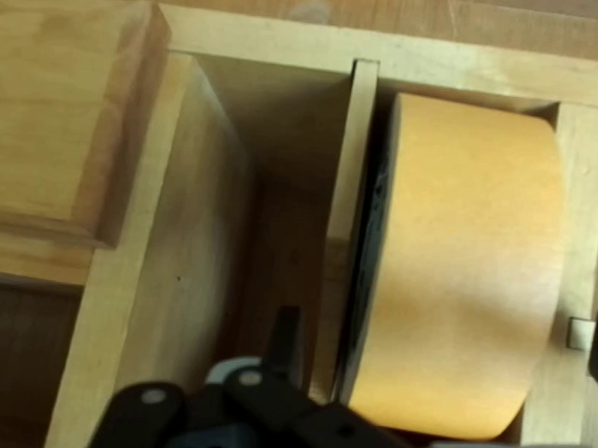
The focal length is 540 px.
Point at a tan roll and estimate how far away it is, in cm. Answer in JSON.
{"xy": [463, 272], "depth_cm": 15.3}
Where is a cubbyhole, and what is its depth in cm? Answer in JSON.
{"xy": [581, 170], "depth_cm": 18.2}
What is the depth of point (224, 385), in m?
0.113
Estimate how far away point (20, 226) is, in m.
0.165
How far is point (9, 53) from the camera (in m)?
0.169
